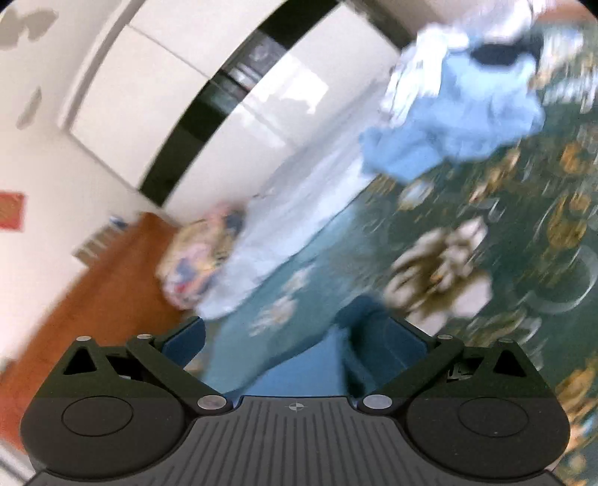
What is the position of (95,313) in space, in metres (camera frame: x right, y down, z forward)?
(-0.949, 0.268, 1.052)

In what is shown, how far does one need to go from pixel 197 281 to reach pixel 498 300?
1.324 m

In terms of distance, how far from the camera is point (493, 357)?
0.217 ft

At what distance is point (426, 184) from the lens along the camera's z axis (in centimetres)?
42.2

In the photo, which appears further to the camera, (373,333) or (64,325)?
(64,325)

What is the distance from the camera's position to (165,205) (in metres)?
2.075

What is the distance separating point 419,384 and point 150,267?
168.2 cm

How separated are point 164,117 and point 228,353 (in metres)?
1.835

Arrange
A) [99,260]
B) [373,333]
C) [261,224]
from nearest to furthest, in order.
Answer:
[373,333] < [261,224] < [99,260]

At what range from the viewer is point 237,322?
2.533 feet

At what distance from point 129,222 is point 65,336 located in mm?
1103

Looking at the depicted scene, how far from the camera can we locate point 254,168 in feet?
6.315

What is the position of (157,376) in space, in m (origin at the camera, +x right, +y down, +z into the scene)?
(-0.038, 0.032, 0.064)

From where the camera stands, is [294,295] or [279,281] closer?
[294,295]

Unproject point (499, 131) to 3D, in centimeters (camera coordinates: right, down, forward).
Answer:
(28.0, -17.3, 28.1)

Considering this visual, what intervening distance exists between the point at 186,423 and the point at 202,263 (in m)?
1.320

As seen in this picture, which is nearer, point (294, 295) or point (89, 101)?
point (294, 295)

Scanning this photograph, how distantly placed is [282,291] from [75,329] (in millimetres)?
1015

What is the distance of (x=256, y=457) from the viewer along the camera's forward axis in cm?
4.1

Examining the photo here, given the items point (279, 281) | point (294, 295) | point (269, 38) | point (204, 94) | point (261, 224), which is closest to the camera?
point (294, 295)

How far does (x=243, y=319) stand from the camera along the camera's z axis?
752 millimetres

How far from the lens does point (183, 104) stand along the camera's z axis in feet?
5.517

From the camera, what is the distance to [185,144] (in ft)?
6.013
